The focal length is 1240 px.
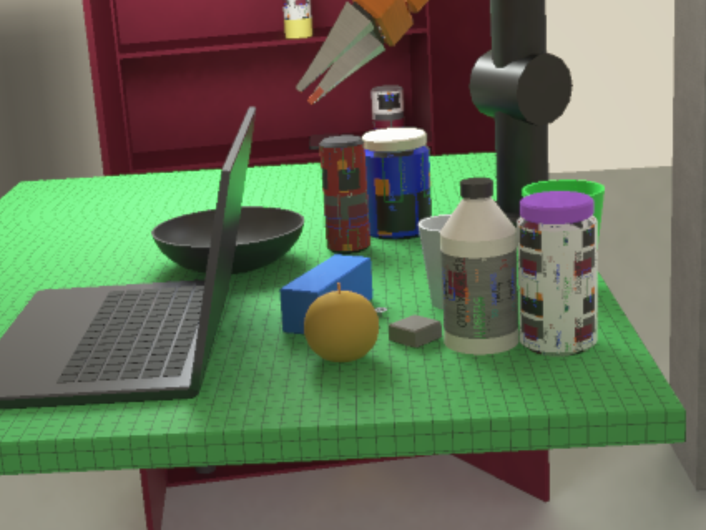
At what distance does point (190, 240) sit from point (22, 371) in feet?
1.34

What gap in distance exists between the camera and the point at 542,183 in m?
1.30

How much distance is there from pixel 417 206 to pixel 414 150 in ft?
0.23

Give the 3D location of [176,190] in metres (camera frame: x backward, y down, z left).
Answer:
(-1.861, -0.113, 0.266)

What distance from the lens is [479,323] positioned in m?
1.12

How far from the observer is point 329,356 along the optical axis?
1.11 meters

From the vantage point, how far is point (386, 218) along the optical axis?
1504 mm

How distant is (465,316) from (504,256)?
0.07m

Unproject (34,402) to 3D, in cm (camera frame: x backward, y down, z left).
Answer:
(-106.5, 12.0, 27.7)

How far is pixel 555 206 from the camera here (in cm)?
107.4

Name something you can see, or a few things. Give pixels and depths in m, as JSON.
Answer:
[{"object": "bowl", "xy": [250, 230], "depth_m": 1.518}, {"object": "block", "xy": [414, 331], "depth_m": 1.148}, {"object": "can", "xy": [344, 195], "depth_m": 1.445}, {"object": "laptop", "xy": [117, 329], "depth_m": 1.216}]

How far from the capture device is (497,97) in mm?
1425

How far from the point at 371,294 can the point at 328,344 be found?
0.672 feet

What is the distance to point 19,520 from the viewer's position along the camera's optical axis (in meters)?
2.83

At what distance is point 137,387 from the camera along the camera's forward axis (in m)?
1.07
